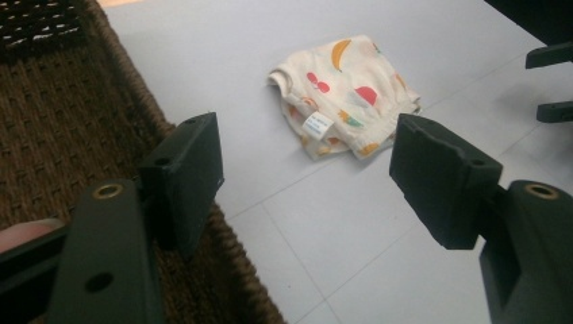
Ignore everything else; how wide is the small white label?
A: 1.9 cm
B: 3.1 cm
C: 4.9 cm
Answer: A
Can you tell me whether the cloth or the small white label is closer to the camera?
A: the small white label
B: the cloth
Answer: A
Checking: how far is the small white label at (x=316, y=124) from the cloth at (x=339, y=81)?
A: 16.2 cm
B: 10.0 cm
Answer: B
